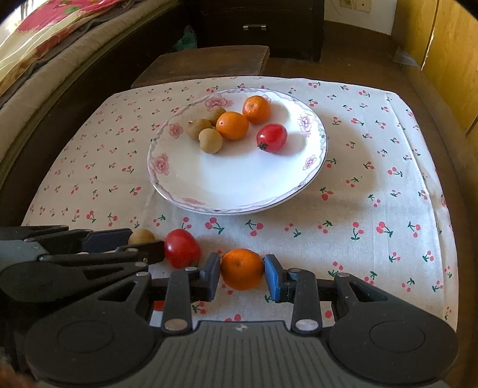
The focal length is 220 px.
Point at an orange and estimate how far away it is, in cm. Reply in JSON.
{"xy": [242, 269], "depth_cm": 13.2}
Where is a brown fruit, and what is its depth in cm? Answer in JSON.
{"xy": [141, 235], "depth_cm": 18.1}
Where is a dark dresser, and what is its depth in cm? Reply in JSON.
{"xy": [260, 18], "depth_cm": 64.1}
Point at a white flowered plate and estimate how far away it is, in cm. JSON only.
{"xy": [167, 178], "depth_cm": 21.4}
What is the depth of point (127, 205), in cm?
23.0
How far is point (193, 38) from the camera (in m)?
0.725
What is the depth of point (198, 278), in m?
0.103
